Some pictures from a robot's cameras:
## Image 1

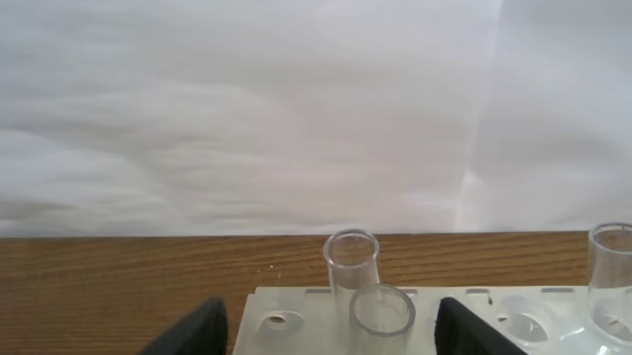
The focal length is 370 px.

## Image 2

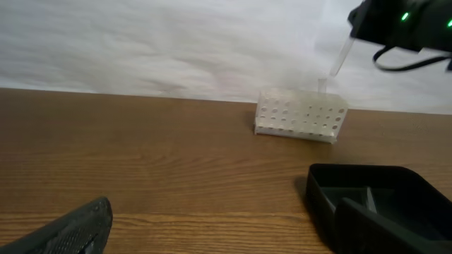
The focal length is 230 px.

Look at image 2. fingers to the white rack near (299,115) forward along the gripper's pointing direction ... 15.1 inches.
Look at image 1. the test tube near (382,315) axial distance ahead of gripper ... 1.5 inches.
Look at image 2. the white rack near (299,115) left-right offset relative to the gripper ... 5.6 inches right.
